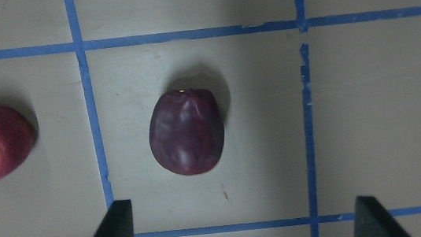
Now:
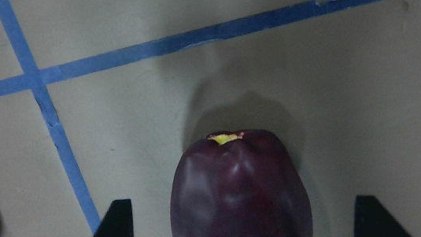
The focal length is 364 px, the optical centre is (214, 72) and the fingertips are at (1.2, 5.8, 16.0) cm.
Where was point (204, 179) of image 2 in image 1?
[170, 109]
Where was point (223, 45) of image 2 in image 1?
[190, 42]
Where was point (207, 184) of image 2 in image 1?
[171, 112]
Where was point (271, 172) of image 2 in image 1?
[205, 108]
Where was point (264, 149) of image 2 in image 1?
[204, 96]
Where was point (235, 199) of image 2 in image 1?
[185, 120]
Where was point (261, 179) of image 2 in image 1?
[200, 110]
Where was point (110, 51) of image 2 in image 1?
[126, 36]
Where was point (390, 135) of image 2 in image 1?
[277, 106]
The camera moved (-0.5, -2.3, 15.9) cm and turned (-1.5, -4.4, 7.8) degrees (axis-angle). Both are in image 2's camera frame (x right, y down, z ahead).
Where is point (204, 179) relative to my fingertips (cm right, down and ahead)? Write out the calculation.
In image 1: (170, 109)
Lens distortion: small
Without the rotation = (170, 109) rotated by (1.5, 4.4, -7.8) degrees = (203, 103)
Parallax in y = 103 - 179 = -76 px
Pixels from centre = 103 - 72 = 31 px
Depth = (focal length * move down - pixels from centre * move ahead) / parallax = (364 * (-2.3) - 31 * 15.9) / (-76) = (-837.2 - 492.9) / (-76) = -1330.1 / (-76) = 17.5 cm
Right of the camera = (x - centre x) * depth / focal length = (204 - 214) * 17.5 / 364 = -0.5 cm
Down from the camera = (y - centre y) * depth / focal length = (179 - 72) * 17.5 / 364 = 5.1 cm
Offset = (right, down, depth) - fingertips = (-0.5, 5.1, 17.5) - (1.2, 5.8, 16.0) = (-1.7, -0.7, 1.5) cm
Is that point where the fingertips would close? no
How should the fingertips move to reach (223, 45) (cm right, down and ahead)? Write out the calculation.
In image 1: (190, 42)
Lens distortion: small, but the shift is too small to rely on once the turn is undone
Estimated depth ~ 19.6 cm
Right of the camera = (x - centre x) * depth / focal length = (223 - 214) * 19.6 / 364 = 0.5 cm
Down from the camera = (y - centre y) * depth / focal length = (45 - 72) * 19.6 / 364 = -1.5 cm
Offset = (right, down, depth) - fingertips = (0.5, -1.5, 19.6) - (1.2, 5.8, 16.0) = (-0.7, -7.3, 3.6) cm
Is that point where the fingertips would close? no
